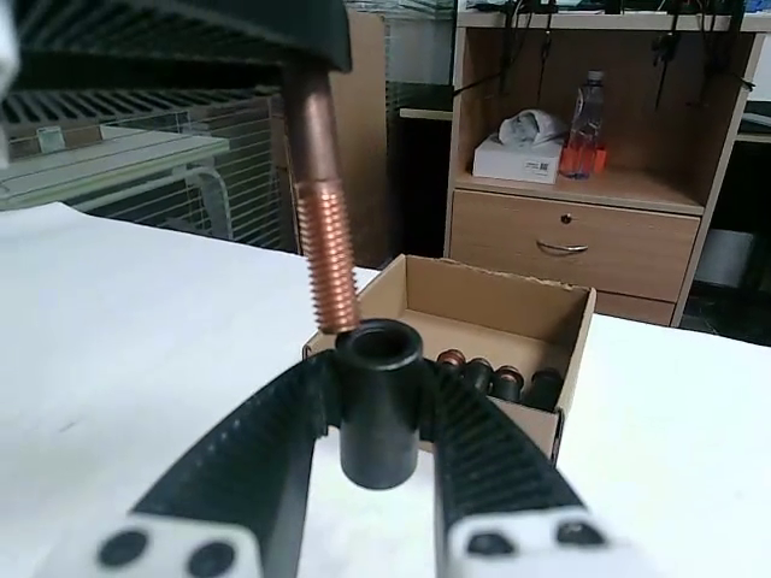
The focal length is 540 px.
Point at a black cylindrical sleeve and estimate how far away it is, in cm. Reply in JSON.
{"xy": [380, 424], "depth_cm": 12.8}
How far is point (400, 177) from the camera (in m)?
1.753
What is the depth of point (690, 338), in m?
0.433
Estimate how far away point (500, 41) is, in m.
1.211
